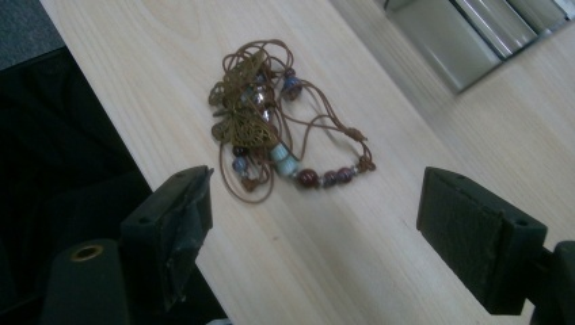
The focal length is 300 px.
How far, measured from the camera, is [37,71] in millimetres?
271

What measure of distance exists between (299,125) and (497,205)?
101 mm

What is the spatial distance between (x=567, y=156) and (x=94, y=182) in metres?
0.32

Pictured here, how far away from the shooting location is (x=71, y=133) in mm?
254

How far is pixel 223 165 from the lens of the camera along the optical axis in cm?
15.1

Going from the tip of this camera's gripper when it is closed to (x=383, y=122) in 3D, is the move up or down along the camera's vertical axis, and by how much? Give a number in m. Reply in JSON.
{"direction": "up", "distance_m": 0.028}

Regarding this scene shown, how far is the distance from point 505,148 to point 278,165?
119mm

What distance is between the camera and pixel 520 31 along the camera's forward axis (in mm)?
166

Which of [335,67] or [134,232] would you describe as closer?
[134,232]

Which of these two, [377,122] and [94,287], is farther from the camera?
[377,122]

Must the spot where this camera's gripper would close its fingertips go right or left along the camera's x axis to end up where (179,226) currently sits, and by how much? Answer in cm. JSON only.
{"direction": "left", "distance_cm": 3.5}

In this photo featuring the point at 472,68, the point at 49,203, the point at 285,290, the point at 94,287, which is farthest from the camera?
the point at 49,203

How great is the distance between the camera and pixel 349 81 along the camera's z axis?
0.16 metres

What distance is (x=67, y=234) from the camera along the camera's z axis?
202 millimetres

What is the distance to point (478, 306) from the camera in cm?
13.9

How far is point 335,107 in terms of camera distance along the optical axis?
15.7cm

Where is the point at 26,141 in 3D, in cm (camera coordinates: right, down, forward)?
(-22.1, -1.8, 24.8)

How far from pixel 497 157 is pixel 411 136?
4.6cm

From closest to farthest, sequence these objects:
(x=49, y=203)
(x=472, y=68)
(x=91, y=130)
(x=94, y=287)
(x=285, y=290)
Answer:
(x=94, y=287)
(x=285, y=290)
(x=472, y=68)
(x=49, y=203)
(x=91, y=130)

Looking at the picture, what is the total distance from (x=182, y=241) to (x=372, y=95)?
0.409 feet

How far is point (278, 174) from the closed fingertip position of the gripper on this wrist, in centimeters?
4.0

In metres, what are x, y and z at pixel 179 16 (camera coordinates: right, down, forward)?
(-0.062, -0.084, 0.169)

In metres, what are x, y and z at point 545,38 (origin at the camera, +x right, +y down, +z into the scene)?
(0.146, -0.070, 0.166)

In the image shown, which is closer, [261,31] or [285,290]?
[285,290]

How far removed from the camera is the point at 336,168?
15.1 centimetres

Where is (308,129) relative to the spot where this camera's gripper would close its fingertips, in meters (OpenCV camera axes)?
(0.002, -0.024, 0.042)

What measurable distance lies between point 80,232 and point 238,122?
0.496 feet
